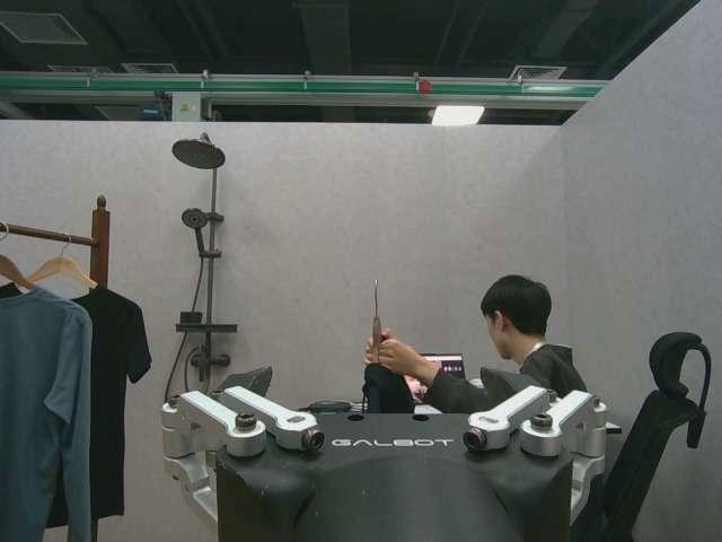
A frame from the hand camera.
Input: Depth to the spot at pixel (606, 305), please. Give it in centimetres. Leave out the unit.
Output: 195
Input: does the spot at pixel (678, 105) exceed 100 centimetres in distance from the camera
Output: Yes
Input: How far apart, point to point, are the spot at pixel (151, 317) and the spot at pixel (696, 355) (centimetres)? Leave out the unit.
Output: 228
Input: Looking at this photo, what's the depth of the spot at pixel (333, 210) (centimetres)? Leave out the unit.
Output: 232
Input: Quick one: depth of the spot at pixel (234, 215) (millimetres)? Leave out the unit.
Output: 2312
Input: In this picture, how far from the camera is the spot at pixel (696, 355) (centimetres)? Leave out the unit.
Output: 140
